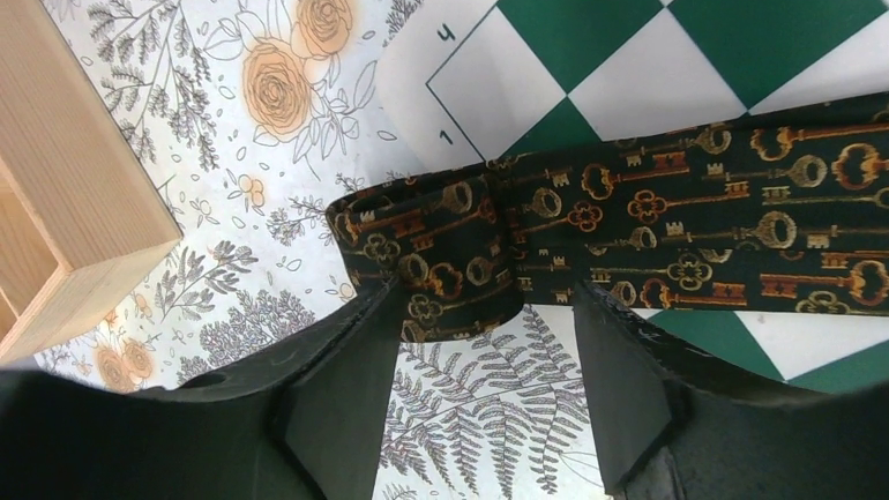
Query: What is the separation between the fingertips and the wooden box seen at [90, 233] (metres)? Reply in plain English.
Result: The wooden box lies roughly 0.208 metres from the fingertips.
